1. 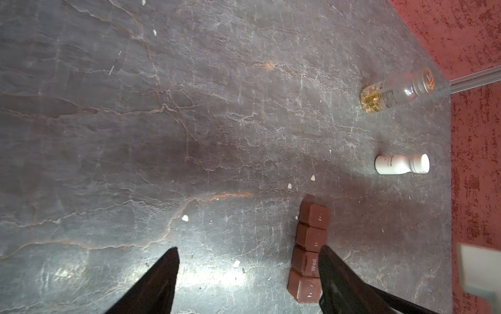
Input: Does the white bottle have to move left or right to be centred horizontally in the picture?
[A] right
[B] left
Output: B
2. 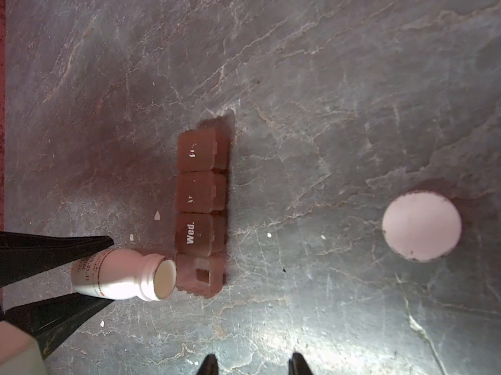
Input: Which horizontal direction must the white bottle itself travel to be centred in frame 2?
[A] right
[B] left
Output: A
